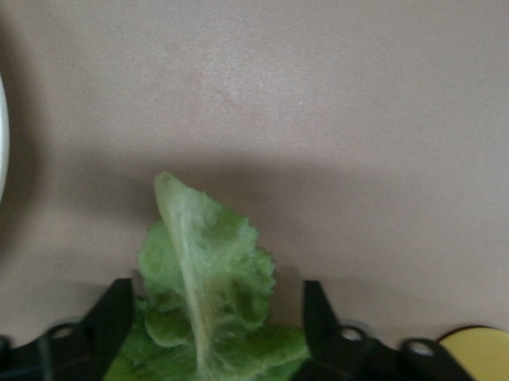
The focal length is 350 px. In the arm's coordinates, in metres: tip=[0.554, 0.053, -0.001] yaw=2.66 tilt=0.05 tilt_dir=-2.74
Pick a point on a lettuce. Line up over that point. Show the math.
Lettuce: at (206, 283)
Spot straight below the gripper: (220, 293)
Offset right in the picture ≈ -0.006 m
Offset up in the picture ≈ 0.013 m
Picture right, in the arm's axes = (cos(yaw), sin(yaw)) = (cos(2.66), sin(2.66)) = (-0.886, 0.463)
Picture up, in the arm's axes = (-sin(yaw), cos(yaw)) = (-0.463, -0.886)
Move = offset right * picture right + offset up * picture up = -0.006 * (-0.886, 0.463) + 0.013 * (-0.463, -0.886) = (-0.001, -0.014) m
Target = tip + move = (0.554, 0.053) + (-0.001, -0.014) = (0.553, 0.039) m
Distance to move = sqrt((-0.001)^2 + (-0.014)^2) = 0.014 m
Lined up to begin with (within 0.02 m)? 0.014 < 0.02, so yes
